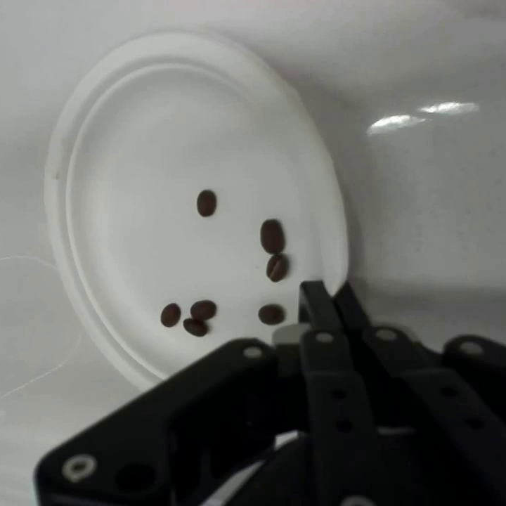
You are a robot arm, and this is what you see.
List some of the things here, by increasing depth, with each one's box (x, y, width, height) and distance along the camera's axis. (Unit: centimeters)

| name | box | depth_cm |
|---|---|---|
| brown coffee bean | [260, 219, 25, 35] | 18.6 |
| brown coffee bean | [266, 254, 23, 29] | 18.7 |
| brown coffee bean | [258, 304, 27, 21] | 19.6 |
| brown coffee bean | [197, 190, 20, 27] | 20.0 |
| brown coffee bean | [190, 300, 27, 21] | 21.4 |
| brown coffee bean | [183, 318, 26, 19] | 21.6 |
| brown coffee bean | [160, 303, 21, 24] | 22.4 |

